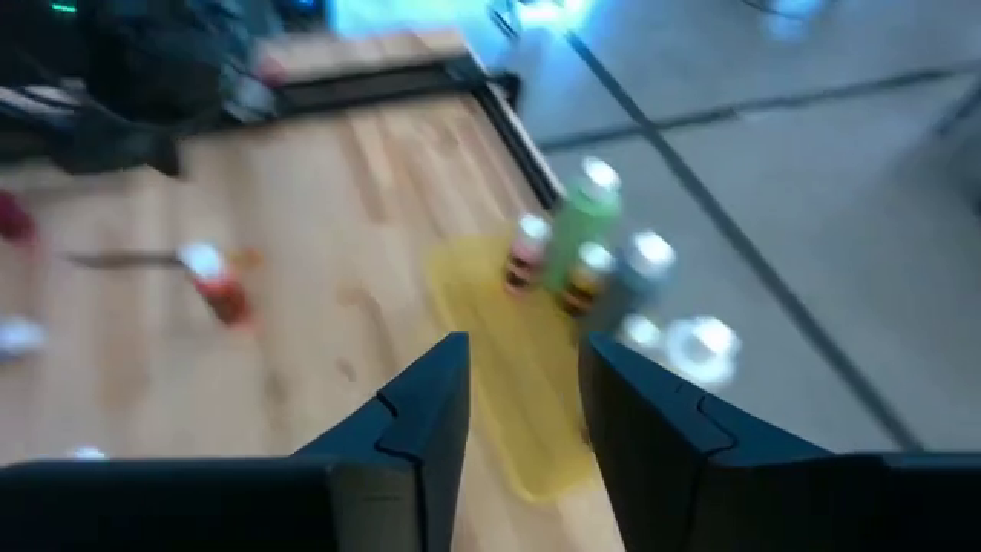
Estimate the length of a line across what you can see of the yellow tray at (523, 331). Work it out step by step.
Real span ≈ 28.3 cm
Opposite edges: (472, 238), (574, 485)
Apparent span = sqrt((574 - 472)^2 + (485 - 238)^2) = 267 px
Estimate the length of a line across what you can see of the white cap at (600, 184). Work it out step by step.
Real span ≈ 3.7 cm
Opposite edges: (600, 201), (602, 160)
Apparent span = sqrt((602 - 600)^2 + (201 - 160)^2) = 41 px
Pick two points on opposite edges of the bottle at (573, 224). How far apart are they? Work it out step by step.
Real span ≈ 4.4 cm
Opposite edges: (557, 216), (599, 237)
Apparent span = sqrt((599 - 557)^2 + (237 - 216)^2) = 47 px
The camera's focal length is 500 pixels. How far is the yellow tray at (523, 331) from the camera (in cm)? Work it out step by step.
Depth = focal length * real span / apparent span = 500 * 28.3 / 267 = 53.0 cm
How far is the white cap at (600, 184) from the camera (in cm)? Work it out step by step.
Depth = focal length * real span / apparent span = 500 * 3.7 / 41 = 45.1 cm
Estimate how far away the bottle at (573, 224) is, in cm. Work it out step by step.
Depth = focal length * real span / apparent span = 500 * 4.4 / 47 = 46.8 cm
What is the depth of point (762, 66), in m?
2.495
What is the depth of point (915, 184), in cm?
210.0
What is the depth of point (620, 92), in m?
2.234
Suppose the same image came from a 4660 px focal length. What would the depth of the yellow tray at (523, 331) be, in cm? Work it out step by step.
Depth = focal length * real span / apparent span = 4660 * 28.3 / 267 = 493.9 cm
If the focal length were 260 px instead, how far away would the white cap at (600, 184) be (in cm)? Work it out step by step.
Depth = focal length * real span / apparent span = 260 * 3.7 / 41 = 23.5 cm
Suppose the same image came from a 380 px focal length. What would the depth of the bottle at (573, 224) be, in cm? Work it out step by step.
Depth = focal length * real span / apparent span = 380 * 4.4 / 47 = 35.6 cm
